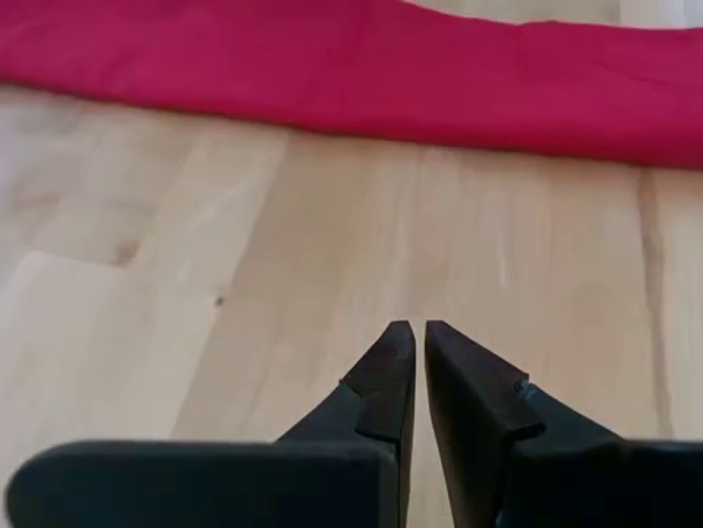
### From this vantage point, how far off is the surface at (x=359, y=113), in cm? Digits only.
27.5

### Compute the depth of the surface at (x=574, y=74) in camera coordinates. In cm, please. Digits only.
28.2

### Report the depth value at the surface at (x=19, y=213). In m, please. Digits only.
0.244

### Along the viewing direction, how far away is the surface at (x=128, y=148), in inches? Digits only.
10.5

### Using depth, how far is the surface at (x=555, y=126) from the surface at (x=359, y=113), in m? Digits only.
0.112

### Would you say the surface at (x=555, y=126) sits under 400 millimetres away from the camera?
yes

